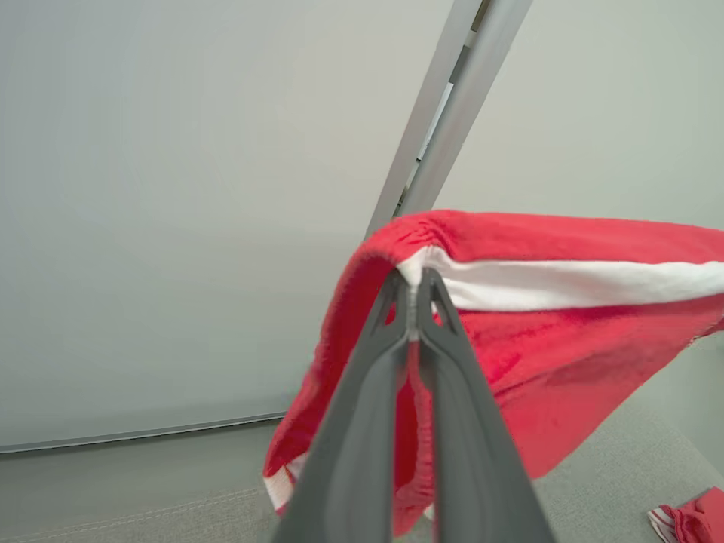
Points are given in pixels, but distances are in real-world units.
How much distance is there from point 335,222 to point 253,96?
16.8 centimetres

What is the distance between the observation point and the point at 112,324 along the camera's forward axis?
0.48 meters

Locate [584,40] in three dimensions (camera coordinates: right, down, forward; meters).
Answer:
(0.253, -0.265, 0.381)

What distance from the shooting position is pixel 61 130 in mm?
330

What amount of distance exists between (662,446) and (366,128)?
2.381 feet

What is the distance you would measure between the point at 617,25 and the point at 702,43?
0.511 feet

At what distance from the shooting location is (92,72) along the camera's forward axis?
30.9cm

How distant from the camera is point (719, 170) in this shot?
588mm

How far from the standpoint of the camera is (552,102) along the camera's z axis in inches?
16.79

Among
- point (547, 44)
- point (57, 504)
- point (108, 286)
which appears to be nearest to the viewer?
point (547, 44)

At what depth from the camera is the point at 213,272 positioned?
463 millimetres

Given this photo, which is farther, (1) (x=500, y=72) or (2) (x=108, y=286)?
(2) (x=108, y=286)

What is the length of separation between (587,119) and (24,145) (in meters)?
0.61

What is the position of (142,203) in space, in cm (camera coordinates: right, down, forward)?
(-22.1, -6.9, 38.9)

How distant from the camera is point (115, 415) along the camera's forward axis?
0.58 m

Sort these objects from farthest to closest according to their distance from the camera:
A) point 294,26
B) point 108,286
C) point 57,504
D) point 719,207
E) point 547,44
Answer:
point 719,207 > point 57,504 > point 108,286 > point 547,44 > point 294,26

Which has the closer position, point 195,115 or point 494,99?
point 195,115

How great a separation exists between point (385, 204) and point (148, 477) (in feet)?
1.68

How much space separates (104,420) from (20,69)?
0.49m

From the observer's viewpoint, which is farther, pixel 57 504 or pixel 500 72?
pixel 57 504

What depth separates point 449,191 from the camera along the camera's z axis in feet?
1.56

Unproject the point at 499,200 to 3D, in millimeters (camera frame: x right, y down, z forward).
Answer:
(196, -102, 505)

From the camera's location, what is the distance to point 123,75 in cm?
31.6
